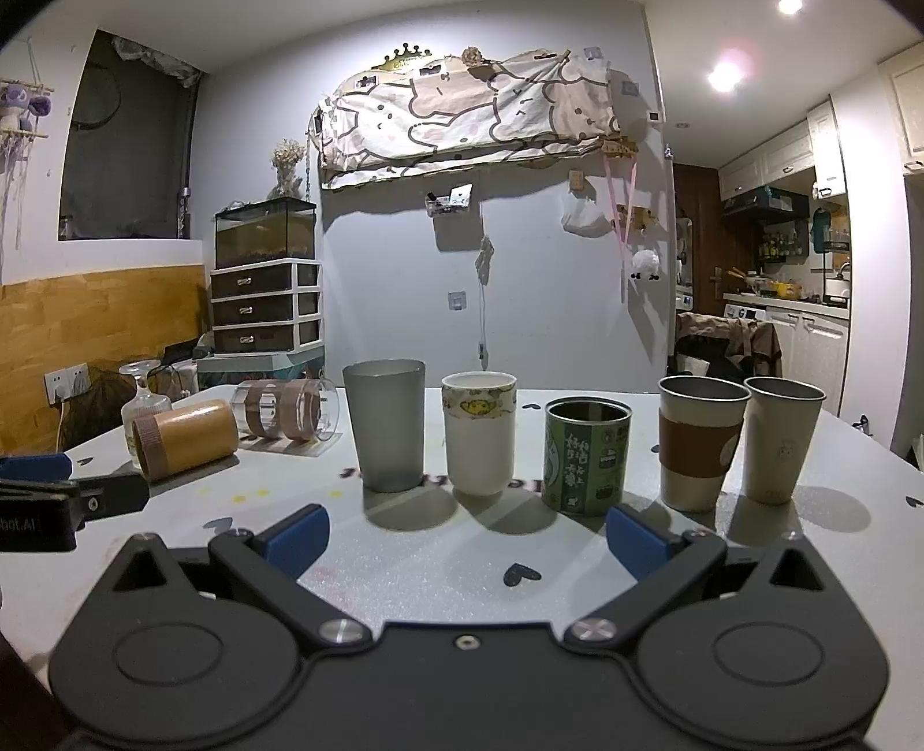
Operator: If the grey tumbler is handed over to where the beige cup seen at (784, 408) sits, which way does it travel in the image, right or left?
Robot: Right
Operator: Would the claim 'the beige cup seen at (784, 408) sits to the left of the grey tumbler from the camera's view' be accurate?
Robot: No
